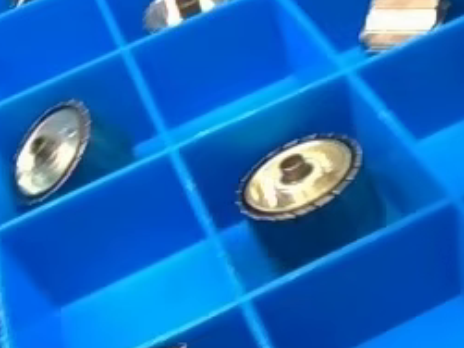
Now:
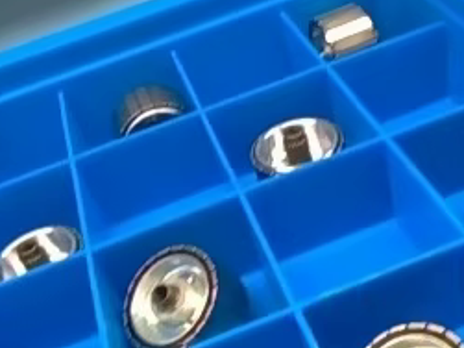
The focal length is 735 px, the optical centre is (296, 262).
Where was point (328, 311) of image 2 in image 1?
[207, 154]
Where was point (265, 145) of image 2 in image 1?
[157, 9]
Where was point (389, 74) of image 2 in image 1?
out of view
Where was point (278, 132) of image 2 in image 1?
out of view
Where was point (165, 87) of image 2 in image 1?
out of view
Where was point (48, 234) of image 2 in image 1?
out of view
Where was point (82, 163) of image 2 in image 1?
out of view
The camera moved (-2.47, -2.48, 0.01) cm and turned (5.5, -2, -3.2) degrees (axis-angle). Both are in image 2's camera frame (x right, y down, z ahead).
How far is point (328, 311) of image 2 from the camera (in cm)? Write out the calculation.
Match in image 1: (207, 154)
Lens distortion: small
Without the rotation = (207, 154) rotated by (-5.5, 2, 3.2) degrees = (238, 222)
Shift in x = 238 − 328 = -90 px
Pixels from centre = 238 − 296 = -58 px
Depth = (focal length × move right − pixels from centre × move ahead) ÷ shift = (735 × (-2.47) − (-58) × 0.01) ÷ (-90) = (-1815.45 − (-0.58)) ÷ (-90) = -1814.87 ÷ (-90) = 20.2 cm
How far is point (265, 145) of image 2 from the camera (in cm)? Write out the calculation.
Match in image 1: (157, 9)
Lens distortion: small
Without the rotation = (157, 9) rotated by (-5.5, 2, 3.2) degrees = (199, 80)
Shift in x = 199 − 265 = -66 px
Pixels from centre = 199 − 296 = -97 px
Depth = (focal length × move right − pixels from centre × move ahead) ÷ shift = (735 × (-2.47) − (-97) × 0.01) ÷ (-66) = (-1815.45 − (-0.97)) ÷ (-66) = -1814.48 ÷ (-66) = 27.5 cm
